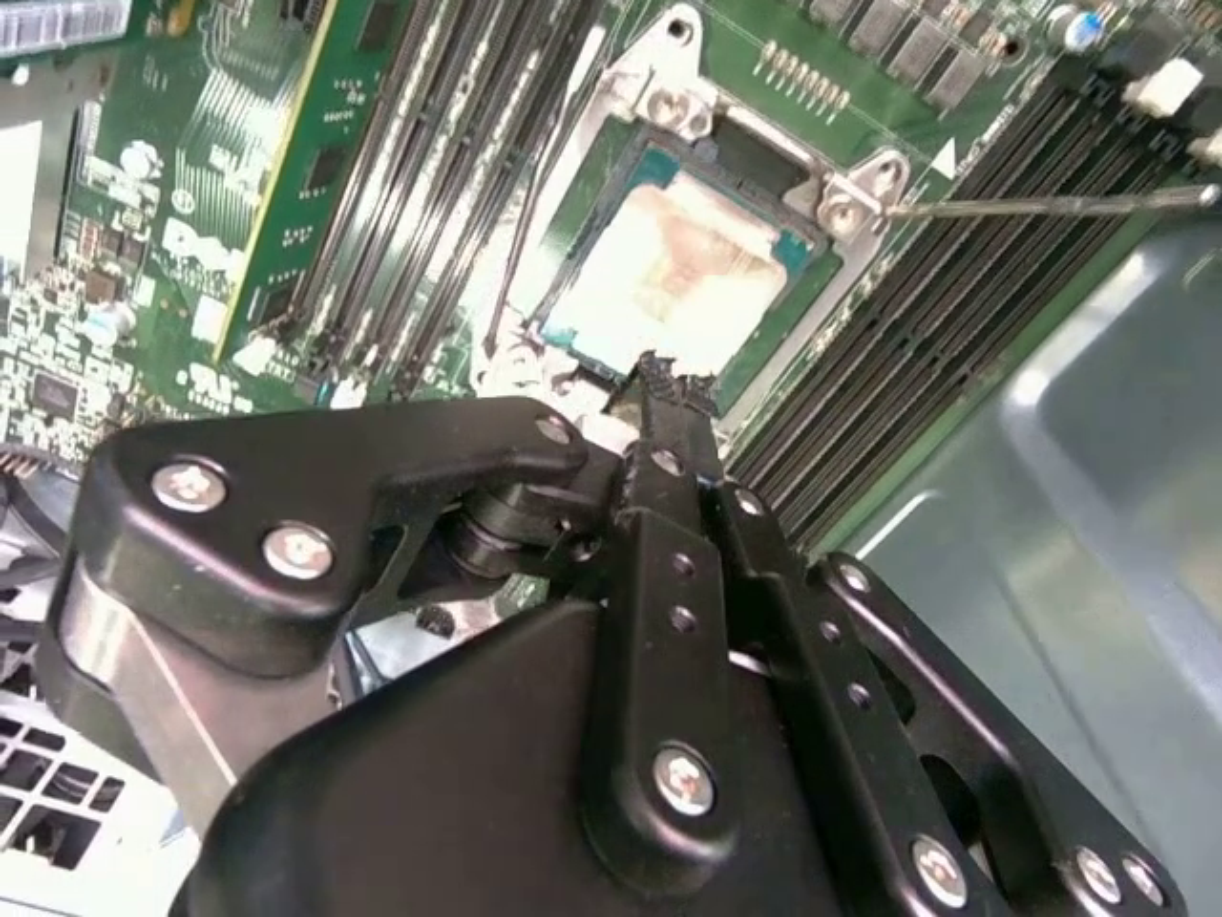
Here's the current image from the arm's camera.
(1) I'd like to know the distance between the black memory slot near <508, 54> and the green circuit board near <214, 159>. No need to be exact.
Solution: 72 mm
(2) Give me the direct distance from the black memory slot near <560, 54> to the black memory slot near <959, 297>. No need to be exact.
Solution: 110 mm
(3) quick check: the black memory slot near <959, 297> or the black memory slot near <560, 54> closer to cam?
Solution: the black memory slot near <560, 54>
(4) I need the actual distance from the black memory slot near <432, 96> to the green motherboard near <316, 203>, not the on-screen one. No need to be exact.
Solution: 34 mm
